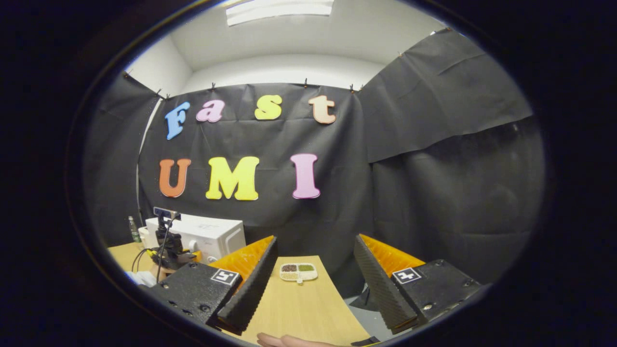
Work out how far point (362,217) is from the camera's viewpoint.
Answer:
about 953 mm
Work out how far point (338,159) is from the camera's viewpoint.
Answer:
about 1017 mm
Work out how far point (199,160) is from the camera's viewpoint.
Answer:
about 846 mm
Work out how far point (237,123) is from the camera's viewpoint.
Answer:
about 938 mm
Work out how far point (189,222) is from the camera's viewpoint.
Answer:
about 510 mm
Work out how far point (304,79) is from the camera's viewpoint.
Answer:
about 1115 mm
